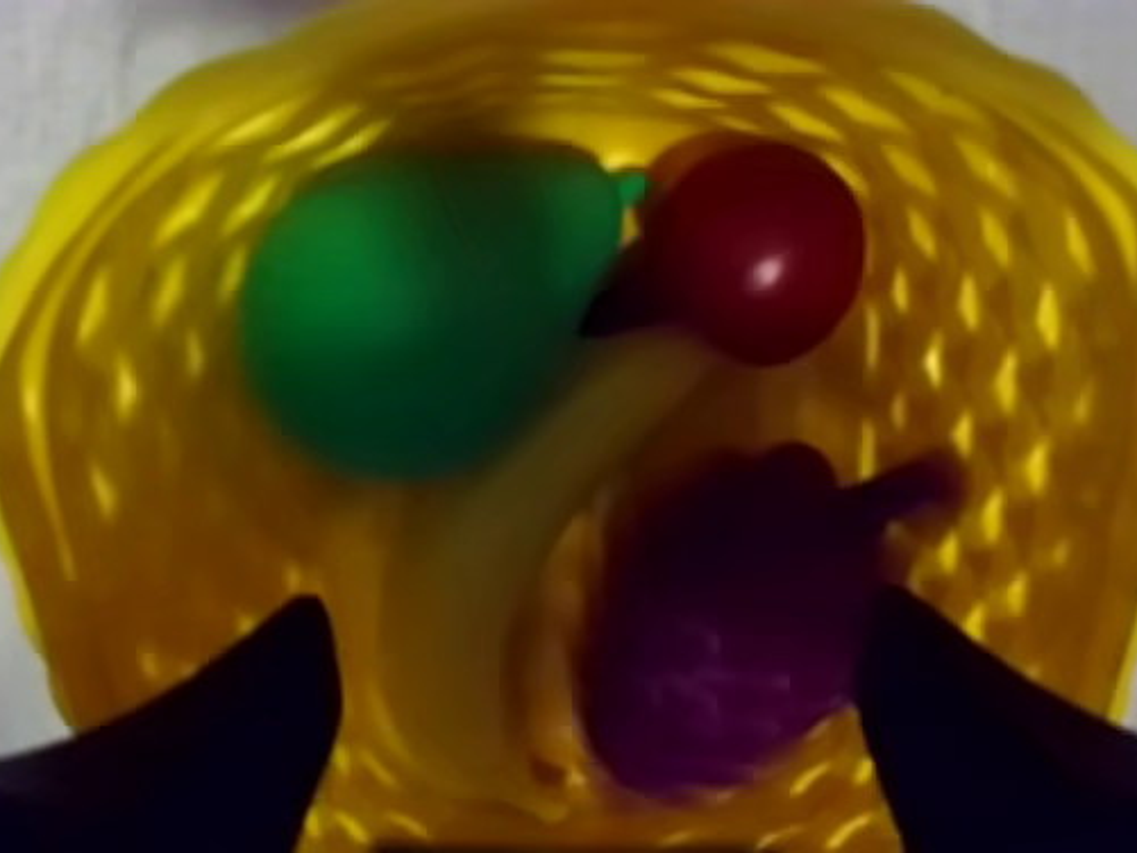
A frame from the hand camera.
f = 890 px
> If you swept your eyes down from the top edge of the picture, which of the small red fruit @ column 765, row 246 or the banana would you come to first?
the small red fruit
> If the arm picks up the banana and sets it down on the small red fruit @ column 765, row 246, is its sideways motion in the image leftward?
no
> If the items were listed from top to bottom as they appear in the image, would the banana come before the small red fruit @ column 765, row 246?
no
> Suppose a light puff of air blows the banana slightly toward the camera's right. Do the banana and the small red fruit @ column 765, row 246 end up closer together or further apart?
closer together
